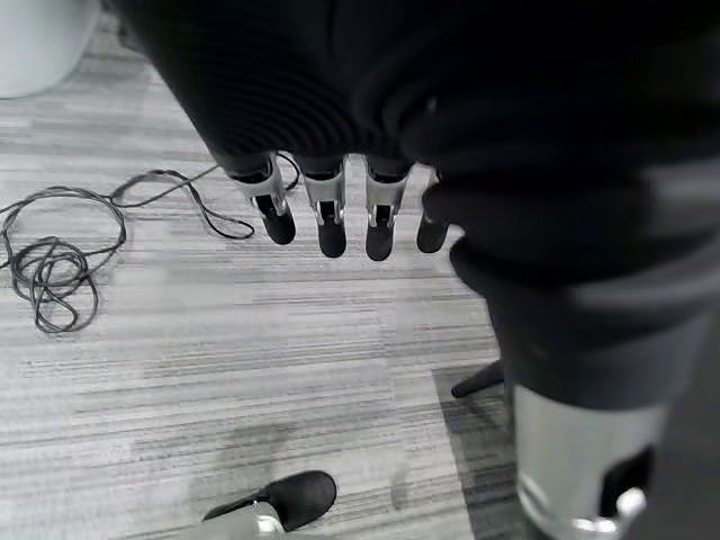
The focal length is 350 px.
### Point 299,404 and point 129,57: which is further from the camera? Reply in plain English.
It would be point 129,57.

### Depth reading at point 95,359? [m] A rough figure will do. Reply in plain English.
Maybe 0.61 m.

### I'd like the distance from the camera to point 221,354. [m] A rough figure will do. Reply in plain English.
Roughly 0.65 m.

### How far away from the viewer does point 307,393 sit? [m] A rough figure will do. Reply in plain English.
It's 0.63 m away.

### Work out how far point 217,152 is from point 129,376. [m] A rough figure will do. Reply in plain English.
About 0.66 m.

